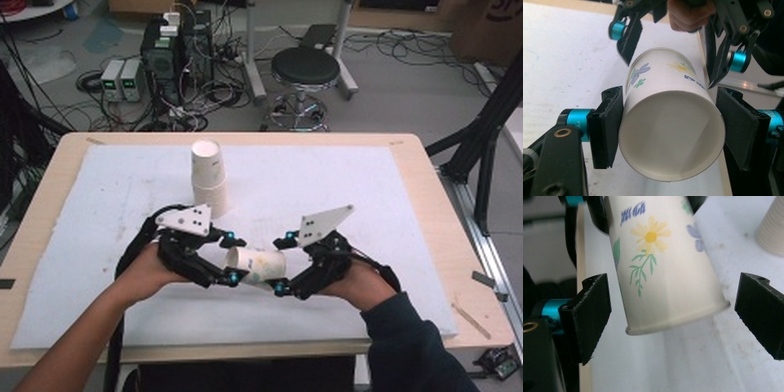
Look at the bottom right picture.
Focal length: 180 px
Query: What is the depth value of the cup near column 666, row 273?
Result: 10.3 centimeters
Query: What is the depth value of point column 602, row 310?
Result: 10.1 centimeters
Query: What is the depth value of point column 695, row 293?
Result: 10.1 centimeters
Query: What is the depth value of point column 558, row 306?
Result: 8.4 centimeters
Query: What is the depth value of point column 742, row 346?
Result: 19.3 centimeters
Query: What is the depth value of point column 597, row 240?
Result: 29.3 centimeters
